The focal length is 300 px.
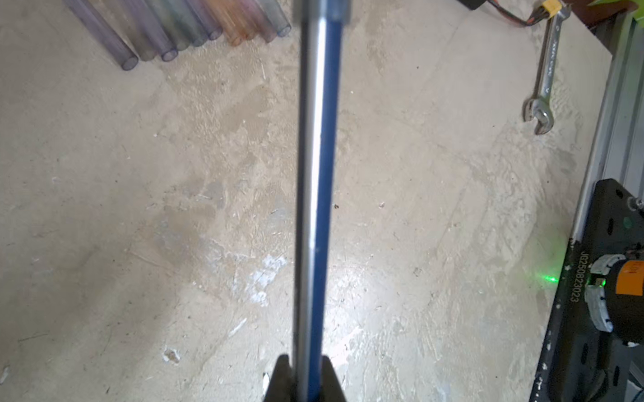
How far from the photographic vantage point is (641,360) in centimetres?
29.1

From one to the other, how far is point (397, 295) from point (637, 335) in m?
0.20

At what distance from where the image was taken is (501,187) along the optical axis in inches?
10.32

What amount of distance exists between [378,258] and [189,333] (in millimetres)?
124

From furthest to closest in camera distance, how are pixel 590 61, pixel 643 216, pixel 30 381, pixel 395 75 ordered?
pixel 590 61 > pixel 643 216 > pixel 395 75 > pixel 30 381

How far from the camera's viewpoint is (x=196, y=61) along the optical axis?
180 mm

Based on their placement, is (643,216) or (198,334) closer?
(198,334)

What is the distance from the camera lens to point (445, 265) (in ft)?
0.76

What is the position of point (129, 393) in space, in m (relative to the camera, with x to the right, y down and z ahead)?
(-0.097, 0.091, 0.146)

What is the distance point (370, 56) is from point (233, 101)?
110 millimetres

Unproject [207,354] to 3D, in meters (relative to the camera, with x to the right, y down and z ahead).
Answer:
(-0.063, 0.079, 0.162)

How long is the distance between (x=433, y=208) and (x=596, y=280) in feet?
0.52

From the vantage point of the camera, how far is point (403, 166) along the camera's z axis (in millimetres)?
228

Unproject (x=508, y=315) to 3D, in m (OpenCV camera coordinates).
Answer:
(0.145, 0.084, 0.247)

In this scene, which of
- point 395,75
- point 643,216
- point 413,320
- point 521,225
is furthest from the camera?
point 643,216

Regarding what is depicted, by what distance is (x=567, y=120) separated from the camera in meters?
0.31

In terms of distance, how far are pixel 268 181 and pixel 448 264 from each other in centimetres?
14.5

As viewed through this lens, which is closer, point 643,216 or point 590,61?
point 643,216

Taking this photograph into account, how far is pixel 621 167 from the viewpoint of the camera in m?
0.33

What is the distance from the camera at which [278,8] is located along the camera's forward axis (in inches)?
8.08

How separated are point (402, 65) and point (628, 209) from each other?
10.18 inches

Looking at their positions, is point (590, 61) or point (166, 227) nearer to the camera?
point (166, 227)

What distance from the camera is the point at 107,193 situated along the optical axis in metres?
0.15
